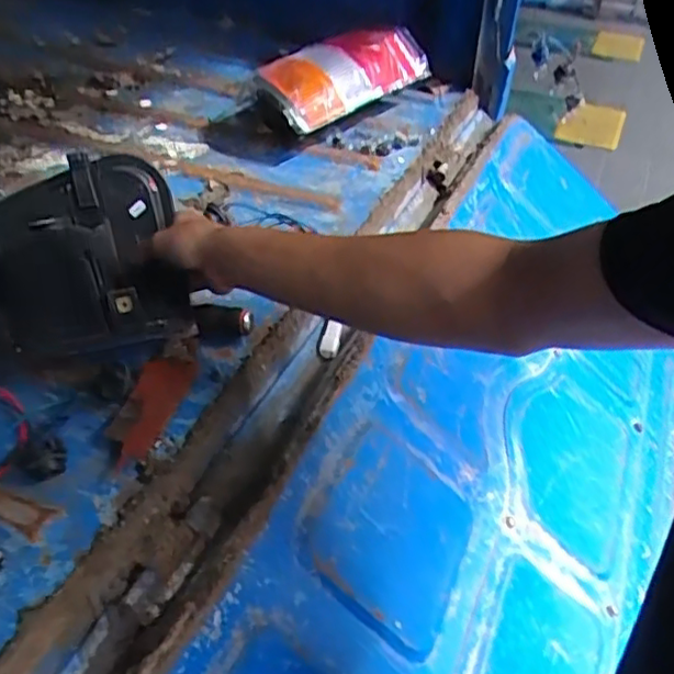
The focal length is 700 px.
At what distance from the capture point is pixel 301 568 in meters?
0.525

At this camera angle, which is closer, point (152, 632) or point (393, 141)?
point (152, 632)

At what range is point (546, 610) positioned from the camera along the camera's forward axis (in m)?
0.641

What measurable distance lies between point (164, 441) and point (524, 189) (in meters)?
0.681

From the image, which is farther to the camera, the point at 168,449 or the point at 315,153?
the point at 315,153

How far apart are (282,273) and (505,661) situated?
37.2cm

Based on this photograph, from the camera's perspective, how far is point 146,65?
109.7cm

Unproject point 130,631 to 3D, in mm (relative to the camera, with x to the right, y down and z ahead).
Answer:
(-141, 201, 479)

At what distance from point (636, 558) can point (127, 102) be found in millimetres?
899

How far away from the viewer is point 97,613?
47.4 centimetres

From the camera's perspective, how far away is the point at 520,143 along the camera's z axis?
3.512 feet

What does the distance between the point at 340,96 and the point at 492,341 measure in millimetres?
594

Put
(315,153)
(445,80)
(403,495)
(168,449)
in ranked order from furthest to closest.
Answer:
(445,80) → (315,153) → (403,495) → (168,449)

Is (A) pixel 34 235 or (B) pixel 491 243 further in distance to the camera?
(A) pixel 34 235

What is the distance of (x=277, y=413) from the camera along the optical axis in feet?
2.120

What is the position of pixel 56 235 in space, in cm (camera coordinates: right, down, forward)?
(-23.5, -8.5, 58.8)

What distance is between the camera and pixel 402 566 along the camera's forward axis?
0.586 metres

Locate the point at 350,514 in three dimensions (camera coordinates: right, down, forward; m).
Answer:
(0.011, 0.145, 0.574)

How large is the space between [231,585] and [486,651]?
23.6 cm

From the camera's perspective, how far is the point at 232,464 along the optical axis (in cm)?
58.7

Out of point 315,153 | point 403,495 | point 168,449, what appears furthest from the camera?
point 315,153

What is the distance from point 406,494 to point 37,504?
0.299m

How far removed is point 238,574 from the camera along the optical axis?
48.8 centimetres
